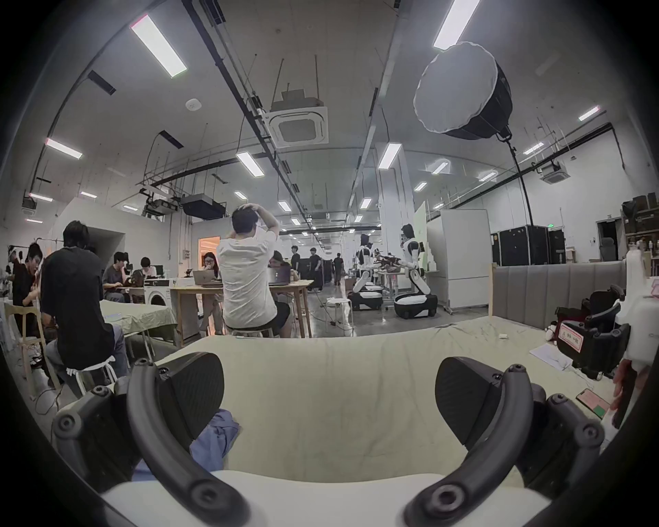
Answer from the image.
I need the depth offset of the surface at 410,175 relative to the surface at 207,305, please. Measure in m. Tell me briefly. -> 4.37 m.
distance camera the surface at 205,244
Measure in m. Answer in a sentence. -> I'd estimate 6.62 m.
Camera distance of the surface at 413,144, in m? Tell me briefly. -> Roughly 5.64 m.
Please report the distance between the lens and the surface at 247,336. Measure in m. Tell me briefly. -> Depth: 1.33 m.
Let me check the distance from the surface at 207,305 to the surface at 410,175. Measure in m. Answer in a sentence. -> It comes to 7.75 m.
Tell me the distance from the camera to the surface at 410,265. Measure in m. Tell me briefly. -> Approximately 2.86 m.
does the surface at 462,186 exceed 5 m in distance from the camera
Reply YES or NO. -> YES.
